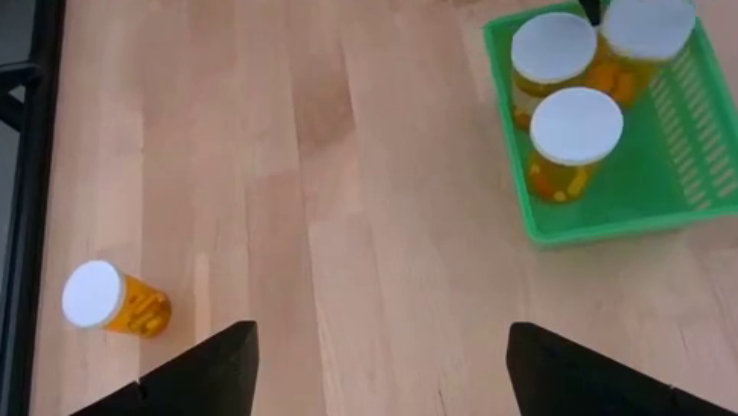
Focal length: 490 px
> Relative to my gripper, is the white cap seen at [556, 41] on the left or the right?
Right
> How far is the green basket seen at [677, 177] from the end of the gripper fingers?
Around 29.6 cm
> My hand camera: how far up or down to the white cap seen at [556, 41] from my aim?
7.7 cm up
